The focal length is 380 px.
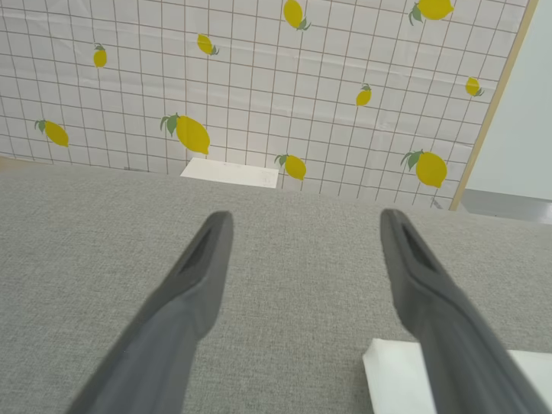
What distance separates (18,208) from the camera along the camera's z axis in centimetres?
34.2

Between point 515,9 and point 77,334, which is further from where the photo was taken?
point 515,9

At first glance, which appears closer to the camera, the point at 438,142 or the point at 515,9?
the point at 515,9

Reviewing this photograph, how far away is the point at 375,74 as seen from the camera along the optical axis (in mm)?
766

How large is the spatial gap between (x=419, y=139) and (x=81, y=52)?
75.2 cm

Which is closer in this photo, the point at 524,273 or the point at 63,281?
the point at 63,281

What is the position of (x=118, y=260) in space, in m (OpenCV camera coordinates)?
(-0.119, 0.041, 0.289)

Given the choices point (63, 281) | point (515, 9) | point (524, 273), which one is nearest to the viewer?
point (63, 281)

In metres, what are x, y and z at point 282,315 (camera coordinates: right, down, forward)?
(0.004, 0.073, 0.254)

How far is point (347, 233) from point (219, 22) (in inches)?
22.97

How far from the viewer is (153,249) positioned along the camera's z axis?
0.30 meters

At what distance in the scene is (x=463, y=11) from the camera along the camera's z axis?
69.0cm

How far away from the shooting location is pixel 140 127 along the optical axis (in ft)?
2.87

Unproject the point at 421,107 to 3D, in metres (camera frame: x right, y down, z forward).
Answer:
(0.311, -0.214, 0.791)

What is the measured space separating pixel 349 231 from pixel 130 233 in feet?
0.62

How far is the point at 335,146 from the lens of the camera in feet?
2.81

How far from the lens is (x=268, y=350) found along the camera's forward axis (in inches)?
9.10

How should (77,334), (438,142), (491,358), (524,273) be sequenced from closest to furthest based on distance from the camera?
1. (491,358)
2. (77,334)
3. (524,273)
4. (438,142)

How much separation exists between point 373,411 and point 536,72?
99.9 cm

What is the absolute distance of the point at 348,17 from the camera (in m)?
0.71

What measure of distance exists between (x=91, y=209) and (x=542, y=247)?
430mm

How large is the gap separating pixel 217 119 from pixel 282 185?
0.21 meters

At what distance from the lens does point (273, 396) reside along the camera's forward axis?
0.677 ft
